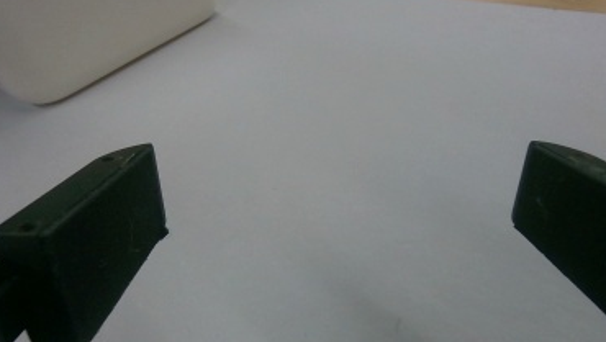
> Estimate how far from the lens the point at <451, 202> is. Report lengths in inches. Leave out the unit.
7.4
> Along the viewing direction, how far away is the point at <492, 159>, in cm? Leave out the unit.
20.5
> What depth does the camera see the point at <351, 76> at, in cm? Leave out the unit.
29.4
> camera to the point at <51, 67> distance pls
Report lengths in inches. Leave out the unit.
12.6
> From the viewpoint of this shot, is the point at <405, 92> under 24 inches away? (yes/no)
Yes
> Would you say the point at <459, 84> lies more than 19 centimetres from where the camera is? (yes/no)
Yes
